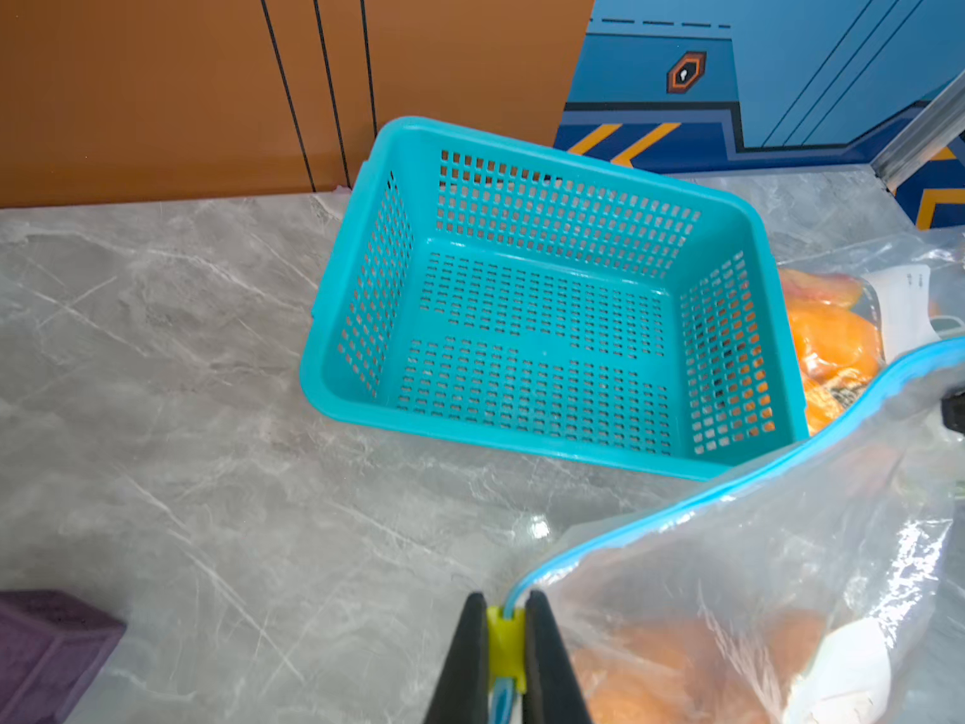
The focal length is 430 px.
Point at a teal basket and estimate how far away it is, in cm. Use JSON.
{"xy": [538, 316], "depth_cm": 43.0}
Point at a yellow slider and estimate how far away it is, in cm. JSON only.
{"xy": [505, 648], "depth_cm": 8.4}
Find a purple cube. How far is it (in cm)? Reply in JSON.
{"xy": [4, 664], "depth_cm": 22.3}
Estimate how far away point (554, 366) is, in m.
0.41
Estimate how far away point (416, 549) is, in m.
0.33
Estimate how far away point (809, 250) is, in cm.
55.2
